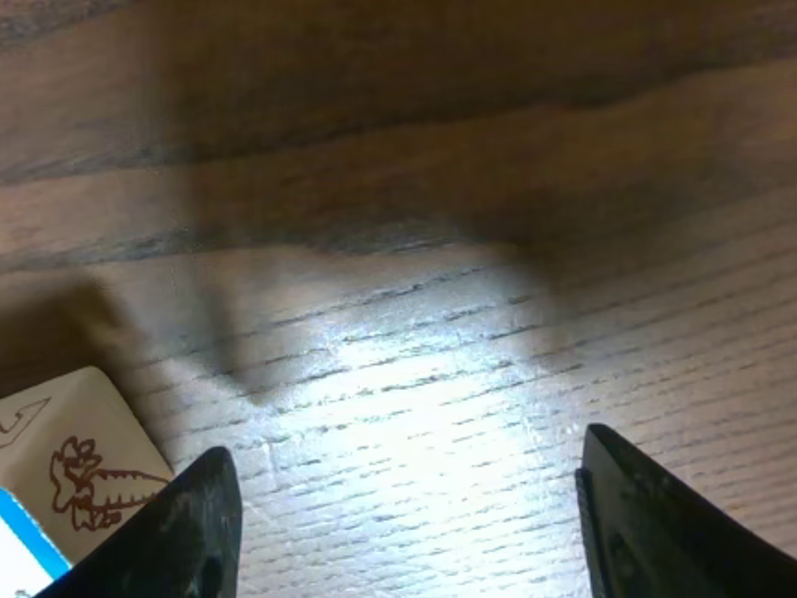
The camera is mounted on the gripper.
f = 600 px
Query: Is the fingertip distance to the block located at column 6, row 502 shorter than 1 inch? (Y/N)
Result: N
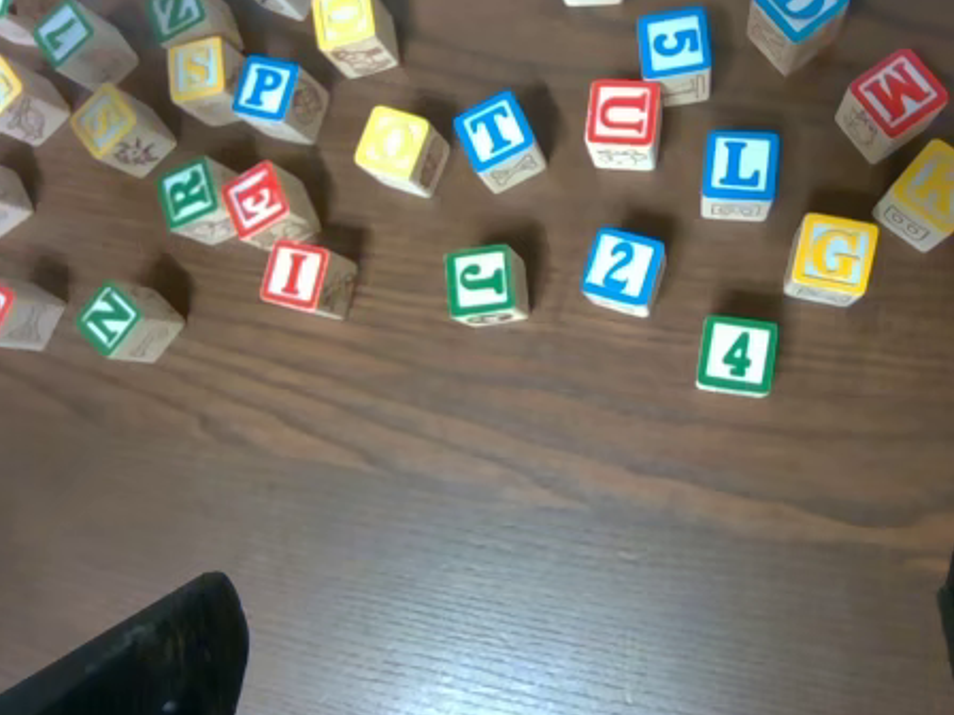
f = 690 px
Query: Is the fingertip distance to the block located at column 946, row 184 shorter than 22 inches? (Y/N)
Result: Y
